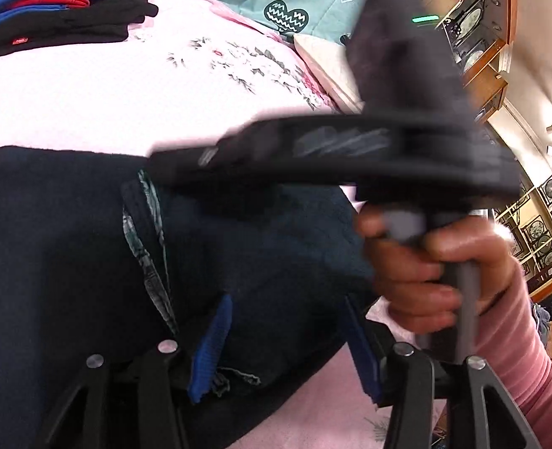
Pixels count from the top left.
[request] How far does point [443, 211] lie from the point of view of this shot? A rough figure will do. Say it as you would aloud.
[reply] four inches
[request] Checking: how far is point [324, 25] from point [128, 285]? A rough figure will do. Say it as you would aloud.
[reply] thirty-five inches
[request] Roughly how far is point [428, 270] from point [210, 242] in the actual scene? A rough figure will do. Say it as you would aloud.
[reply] four inches
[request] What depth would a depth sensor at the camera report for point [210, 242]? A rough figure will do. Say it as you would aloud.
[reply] five inches
